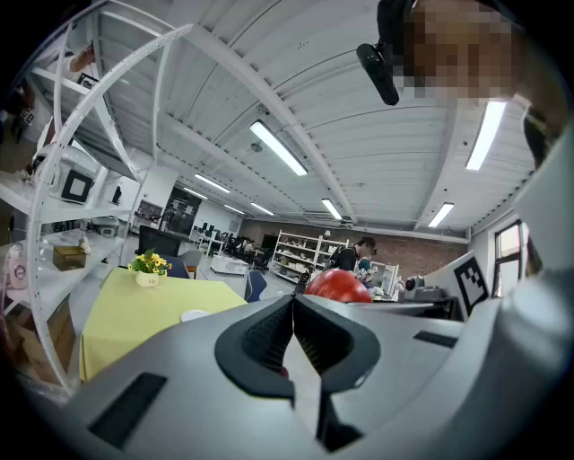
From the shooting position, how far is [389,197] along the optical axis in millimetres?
2749

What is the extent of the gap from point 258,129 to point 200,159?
2.911m

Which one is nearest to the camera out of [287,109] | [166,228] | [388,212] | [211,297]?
[211,297]

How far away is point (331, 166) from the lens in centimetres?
248.9

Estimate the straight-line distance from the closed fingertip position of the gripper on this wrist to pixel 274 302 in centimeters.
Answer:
2.6

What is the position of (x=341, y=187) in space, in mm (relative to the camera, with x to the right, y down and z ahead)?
(1265, -1003, 3073)

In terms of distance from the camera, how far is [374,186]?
8.570ft

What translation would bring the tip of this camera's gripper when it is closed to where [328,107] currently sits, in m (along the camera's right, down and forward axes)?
(0.495, -1.587, 1.223)

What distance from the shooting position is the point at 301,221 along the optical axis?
17.870 feet

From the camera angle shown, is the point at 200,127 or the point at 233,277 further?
the point at 233,277

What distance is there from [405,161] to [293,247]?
4.428m

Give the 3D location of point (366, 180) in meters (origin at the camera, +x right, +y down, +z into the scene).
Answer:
(1.612, -1.014, 2.507)

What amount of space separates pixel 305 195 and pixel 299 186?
0.508 m

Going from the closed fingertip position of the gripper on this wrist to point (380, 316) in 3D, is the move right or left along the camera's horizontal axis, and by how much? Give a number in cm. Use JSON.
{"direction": "right", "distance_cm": 4.4}

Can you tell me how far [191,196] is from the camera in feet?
15.157

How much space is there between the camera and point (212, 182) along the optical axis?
381.8 cm

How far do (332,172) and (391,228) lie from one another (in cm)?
312.4

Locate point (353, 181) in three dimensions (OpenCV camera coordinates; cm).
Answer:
(143.1, -103.4, 273.1)

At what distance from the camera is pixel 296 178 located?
10.762ft

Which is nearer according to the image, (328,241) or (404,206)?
(404,206)

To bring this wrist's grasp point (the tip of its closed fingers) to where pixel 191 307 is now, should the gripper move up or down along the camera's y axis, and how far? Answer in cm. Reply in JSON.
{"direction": "down", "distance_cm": 34.5}

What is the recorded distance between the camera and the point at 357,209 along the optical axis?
13.041 ft

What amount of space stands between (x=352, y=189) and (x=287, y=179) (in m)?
1.649

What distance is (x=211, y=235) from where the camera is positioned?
15.764 ft

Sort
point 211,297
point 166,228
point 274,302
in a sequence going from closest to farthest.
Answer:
point 274,302 → point 211,297 → point 166,228

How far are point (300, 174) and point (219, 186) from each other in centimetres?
298.6

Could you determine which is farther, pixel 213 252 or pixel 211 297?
pixel 213 252
